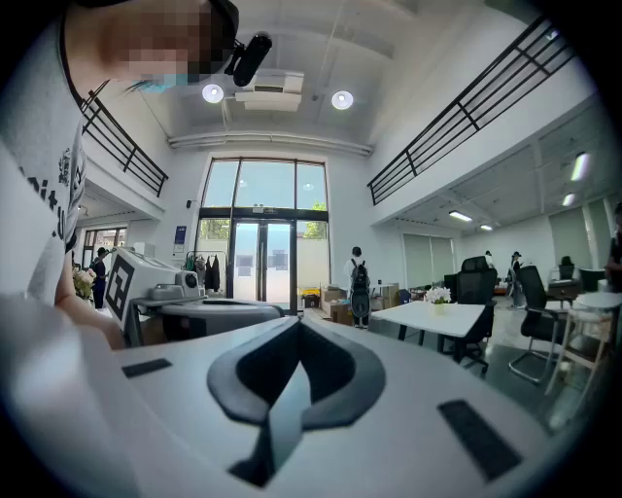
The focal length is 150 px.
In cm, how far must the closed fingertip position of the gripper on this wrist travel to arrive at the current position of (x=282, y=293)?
353.8

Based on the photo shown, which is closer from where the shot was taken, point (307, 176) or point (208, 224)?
point (208, 224)

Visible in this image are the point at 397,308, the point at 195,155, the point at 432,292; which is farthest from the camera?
the point at 195,155

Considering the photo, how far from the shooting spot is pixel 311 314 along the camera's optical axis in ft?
8.931

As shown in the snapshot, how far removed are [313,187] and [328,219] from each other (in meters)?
1.058

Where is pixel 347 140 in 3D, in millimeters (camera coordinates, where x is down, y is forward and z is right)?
(-3162, 3651, 1301)

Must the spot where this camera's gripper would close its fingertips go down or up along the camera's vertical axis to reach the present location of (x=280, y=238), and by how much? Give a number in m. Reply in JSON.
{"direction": "up", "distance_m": 0.291}

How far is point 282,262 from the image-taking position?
11.735 feet

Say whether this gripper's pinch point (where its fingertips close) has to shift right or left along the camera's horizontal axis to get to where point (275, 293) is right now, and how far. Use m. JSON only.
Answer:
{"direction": "left", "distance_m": 0.658}

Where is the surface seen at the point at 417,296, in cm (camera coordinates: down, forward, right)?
(133.5, 338.1, 318.2)

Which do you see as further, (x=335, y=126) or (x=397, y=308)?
(x=335, y=126)

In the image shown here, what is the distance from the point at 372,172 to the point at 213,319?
4815 mm

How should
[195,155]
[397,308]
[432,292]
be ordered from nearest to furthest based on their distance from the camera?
[432,292] → [397,308] → [195,155]

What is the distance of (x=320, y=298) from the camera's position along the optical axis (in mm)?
3232

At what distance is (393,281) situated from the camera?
11.957 ft

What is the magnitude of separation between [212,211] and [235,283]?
1929 millimetres

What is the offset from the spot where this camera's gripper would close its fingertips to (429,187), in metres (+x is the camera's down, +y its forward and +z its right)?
(-1.090, 1.832, 2.145)

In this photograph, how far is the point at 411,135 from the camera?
2.253 m

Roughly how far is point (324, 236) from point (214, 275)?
2815 mm

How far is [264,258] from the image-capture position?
351.2cm

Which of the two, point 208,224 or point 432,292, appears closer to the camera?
point 432,292

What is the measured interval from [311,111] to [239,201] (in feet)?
10.487

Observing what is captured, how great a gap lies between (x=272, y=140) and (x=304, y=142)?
869 mm

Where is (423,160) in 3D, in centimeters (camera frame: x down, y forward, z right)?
(-171.7, 212.7, 233.5)

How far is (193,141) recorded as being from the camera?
2.982m

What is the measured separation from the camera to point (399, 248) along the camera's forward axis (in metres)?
3.861

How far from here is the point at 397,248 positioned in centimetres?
384.0
